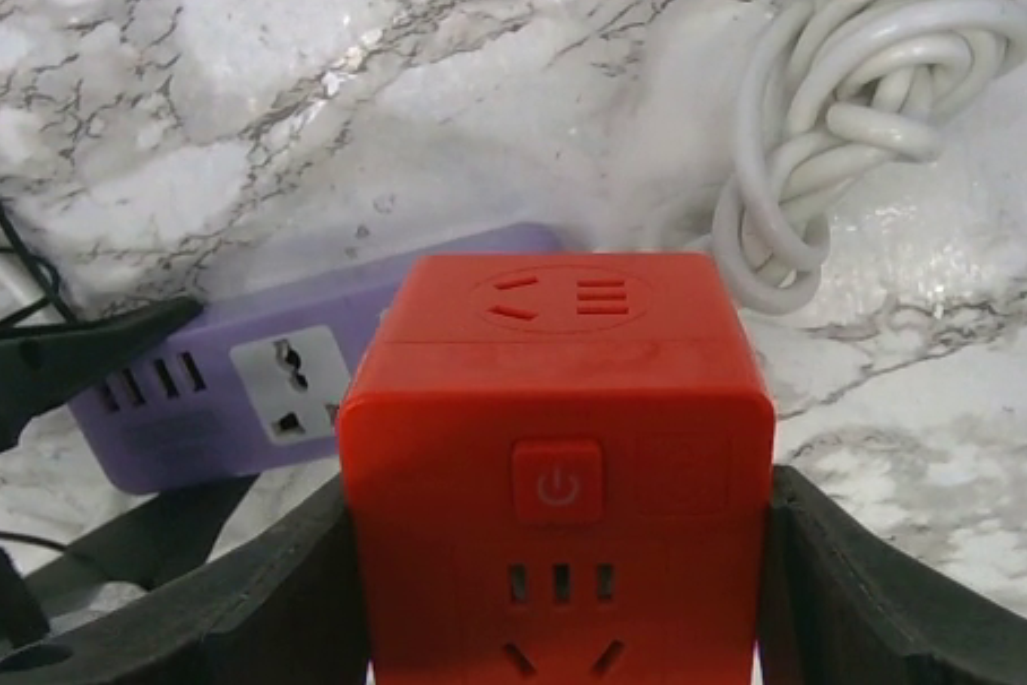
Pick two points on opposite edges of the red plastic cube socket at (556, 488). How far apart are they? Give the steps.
True size ~ 5.7 cm
Edges: (347, 488), (770, 488)
Size in the image = 770 - 347 = 423 px
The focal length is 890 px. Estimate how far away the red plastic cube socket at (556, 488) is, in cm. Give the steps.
Distance = focal length * true size / size in the image = 890 * 5.7 / 423 = 12.0 cm
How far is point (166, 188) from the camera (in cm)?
27.7
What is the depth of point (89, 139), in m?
0.274
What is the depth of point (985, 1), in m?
0.195
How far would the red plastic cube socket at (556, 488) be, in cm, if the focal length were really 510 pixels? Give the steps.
Distance = focal length * true size / size in the image = 510 * 5.7 / 423 = 6.9 cm
